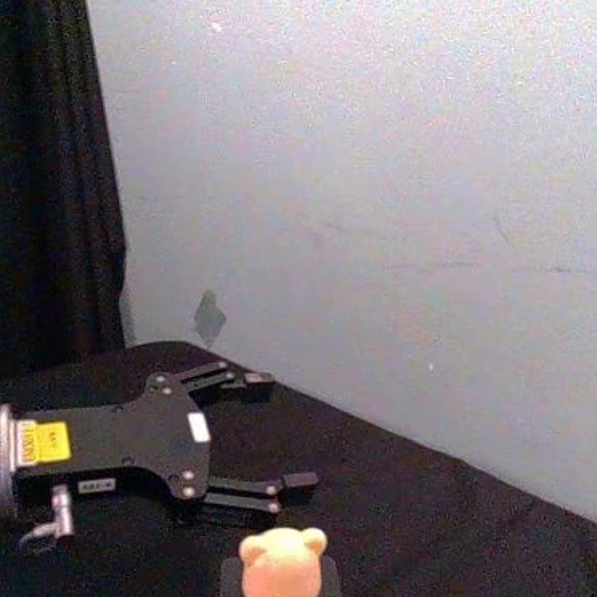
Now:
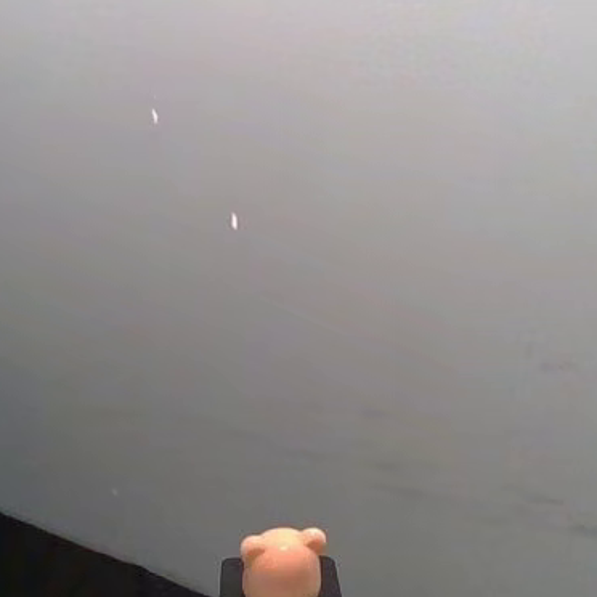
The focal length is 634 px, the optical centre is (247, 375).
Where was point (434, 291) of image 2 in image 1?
out of view
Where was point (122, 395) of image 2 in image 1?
[459, 244]
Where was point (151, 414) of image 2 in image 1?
[498, 267]
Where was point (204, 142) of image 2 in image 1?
out of view
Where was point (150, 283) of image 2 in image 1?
[521, 85]
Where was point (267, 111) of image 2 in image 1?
out of view
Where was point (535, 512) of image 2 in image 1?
out of view
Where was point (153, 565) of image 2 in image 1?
[473, 458]
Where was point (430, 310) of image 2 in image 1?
out of view
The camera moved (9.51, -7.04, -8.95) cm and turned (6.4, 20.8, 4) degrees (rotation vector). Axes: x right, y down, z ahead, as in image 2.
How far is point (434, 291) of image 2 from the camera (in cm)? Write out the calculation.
In image 1: out of view, so can't triangulate
Depth by eye ≈ 45.0 cm
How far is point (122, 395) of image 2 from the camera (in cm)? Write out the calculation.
In image 1: (459, 244)
Lens distortion: small
Corrected for the turn = (459, 244) rotated by (-6.4, -20.8, -4) degrees = (213, 316)
Disparity in x = 213 - 122 = 91 px
Pixels from centre = 213 - 247 = -34 px
Depth = (focal length × move right - pixels from centre × move ahead) / disparity = (634 × 9.51 - (-34) × (-8.95)) / 91 = (6029.34 - 304.3) / 91 = 5725.04 / 91 = 62.9 cm
